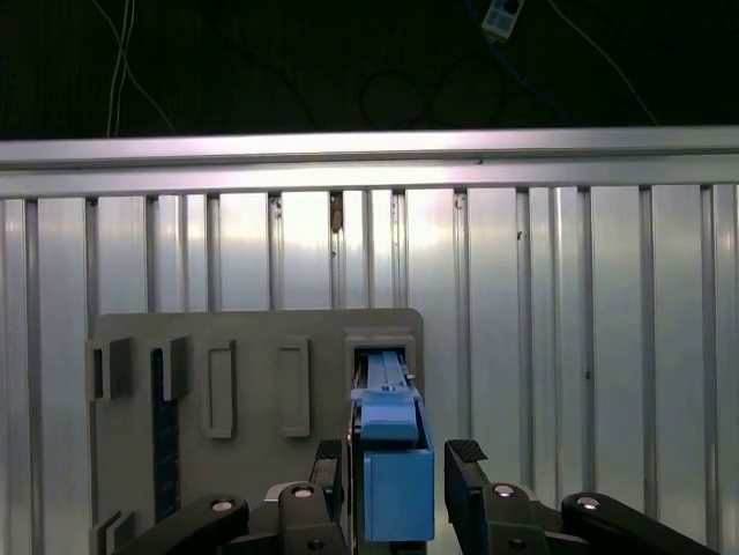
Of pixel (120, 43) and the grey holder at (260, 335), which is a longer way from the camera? Pixel (120, 43) lies farther out.
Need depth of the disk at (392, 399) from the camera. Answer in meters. It's about 0.147 m away.
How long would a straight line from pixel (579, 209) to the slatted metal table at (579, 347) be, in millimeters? Straight line: 90 mm.
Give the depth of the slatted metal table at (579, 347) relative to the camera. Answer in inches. Around 11.7 in.
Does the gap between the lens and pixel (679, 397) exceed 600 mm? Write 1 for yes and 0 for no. 0
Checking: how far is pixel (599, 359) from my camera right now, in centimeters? Roughly 29.6 cm.
